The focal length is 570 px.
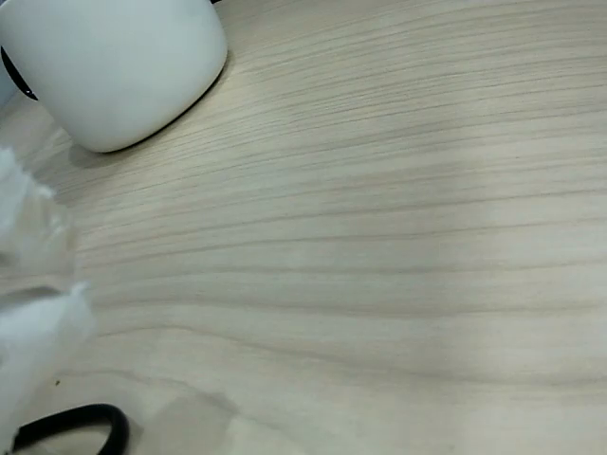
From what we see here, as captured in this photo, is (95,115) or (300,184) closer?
(300,184)

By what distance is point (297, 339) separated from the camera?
0.11 m

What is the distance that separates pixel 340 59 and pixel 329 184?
0.230 feet

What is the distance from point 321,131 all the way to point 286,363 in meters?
0.08

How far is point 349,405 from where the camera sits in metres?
0.09

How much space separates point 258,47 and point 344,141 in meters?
0.11

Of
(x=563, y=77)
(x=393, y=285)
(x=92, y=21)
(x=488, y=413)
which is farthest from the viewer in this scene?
(x=92, y=21)

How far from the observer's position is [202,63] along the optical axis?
8.08 inches

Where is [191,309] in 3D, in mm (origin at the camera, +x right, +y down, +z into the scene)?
(-32, 16, 128)

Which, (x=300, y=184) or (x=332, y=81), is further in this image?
(x=332, y=81)

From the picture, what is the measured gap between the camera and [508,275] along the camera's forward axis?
9.8cm

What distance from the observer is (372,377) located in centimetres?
9.5

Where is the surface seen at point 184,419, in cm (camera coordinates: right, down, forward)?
(-2.9, 3.6, 10.5)

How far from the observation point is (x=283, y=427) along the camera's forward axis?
0.10 m

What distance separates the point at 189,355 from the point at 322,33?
0.15 meters

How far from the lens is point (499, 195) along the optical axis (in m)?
0.11

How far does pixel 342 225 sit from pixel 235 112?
0.282ft

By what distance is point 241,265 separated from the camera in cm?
13.1

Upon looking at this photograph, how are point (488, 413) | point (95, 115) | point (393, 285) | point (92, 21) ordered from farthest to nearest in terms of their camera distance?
point (95, 115) > point (92, 21) > point (393, 285) > point (488, 413)

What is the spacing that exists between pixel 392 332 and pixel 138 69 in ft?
0.46

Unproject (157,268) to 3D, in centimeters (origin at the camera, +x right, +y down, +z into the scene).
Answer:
(-4.6, 0.8, 14.5)

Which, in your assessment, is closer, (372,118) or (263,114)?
(372,118)

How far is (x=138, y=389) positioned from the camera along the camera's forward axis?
4.58 inches
